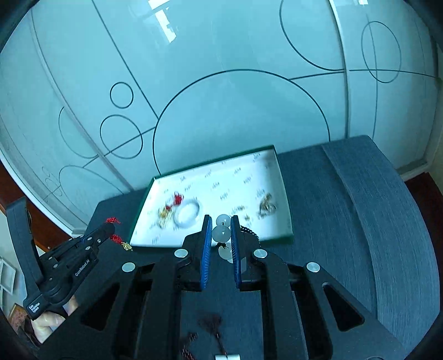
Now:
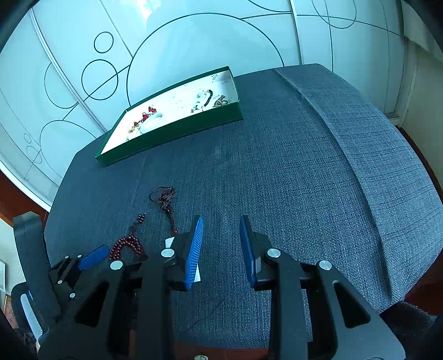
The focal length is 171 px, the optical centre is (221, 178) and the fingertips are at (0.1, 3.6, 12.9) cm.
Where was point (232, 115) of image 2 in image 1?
[283, 240]
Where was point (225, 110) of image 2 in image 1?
[277, 238]
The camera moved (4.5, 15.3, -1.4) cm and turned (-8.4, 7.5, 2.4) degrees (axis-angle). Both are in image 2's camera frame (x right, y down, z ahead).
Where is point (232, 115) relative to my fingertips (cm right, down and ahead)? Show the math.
Match in image 1: (283, 240)
Lens distortion: too large to triangulate
Depth ≈ 26.0 cm
Right of the camera ≈ 1.8 cm
Down from the camera ≈ -10.1 cm
Offset = (right, down, depth) - fingertips = (1.8, -10.1, 26.0) - (0.1, 3.6, 12.9) = (1.7, -13.7, 13.1) cm
Between the fingers? no
